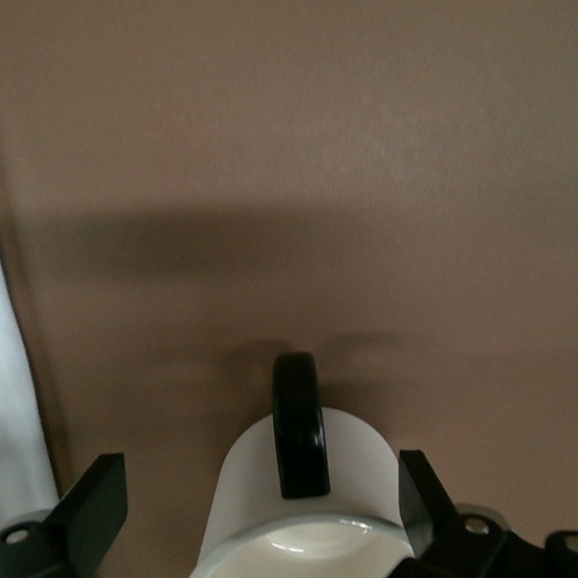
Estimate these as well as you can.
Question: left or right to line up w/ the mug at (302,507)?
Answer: Right, that's it.

